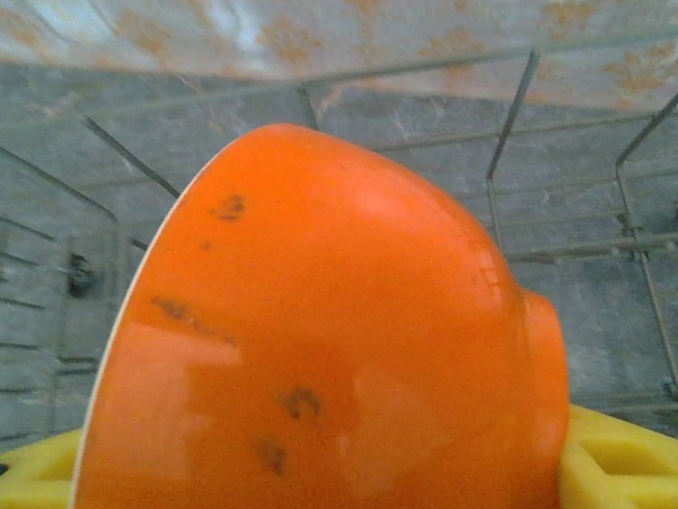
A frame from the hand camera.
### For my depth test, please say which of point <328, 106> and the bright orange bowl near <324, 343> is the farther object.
point <328, 106>

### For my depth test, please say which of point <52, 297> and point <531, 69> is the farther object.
point <52, 297>

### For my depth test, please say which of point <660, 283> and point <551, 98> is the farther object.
point <551, 98>

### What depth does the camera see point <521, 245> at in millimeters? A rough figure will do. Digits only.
333

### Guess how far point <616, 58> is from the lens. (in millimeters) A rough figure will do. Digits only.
318

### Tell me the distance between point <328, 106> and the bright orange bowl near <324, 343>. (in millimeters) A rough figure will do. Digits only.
368

